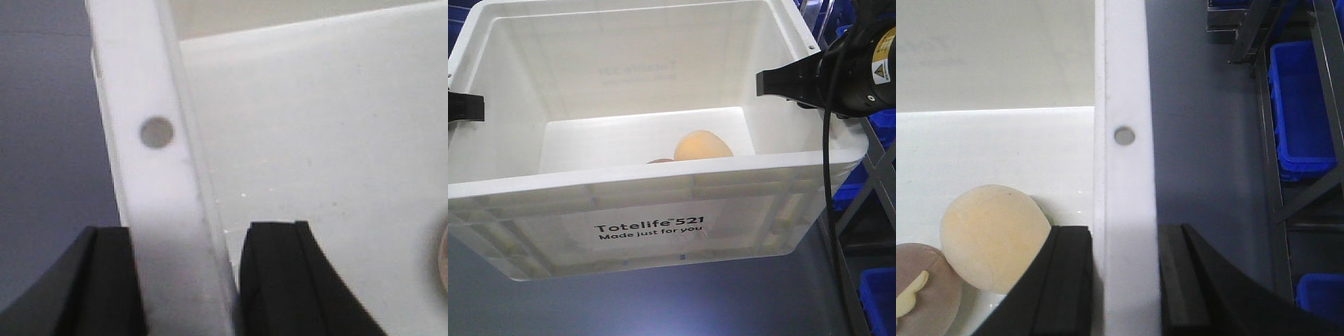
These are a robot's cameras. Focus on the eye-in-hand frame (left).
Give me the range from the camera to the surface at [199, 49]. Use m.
I'd estimate 0.35 m.
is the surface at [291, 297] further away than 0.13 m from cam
No.
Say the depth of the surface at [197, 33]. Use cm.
35 cm, roughly.
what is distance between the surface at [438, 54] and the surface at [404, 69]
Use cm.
That's roughly 3 cm.
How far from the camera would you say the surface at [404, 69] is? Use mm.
365 mm, roughly.
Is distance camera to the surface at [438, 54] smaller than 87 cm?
Yes.
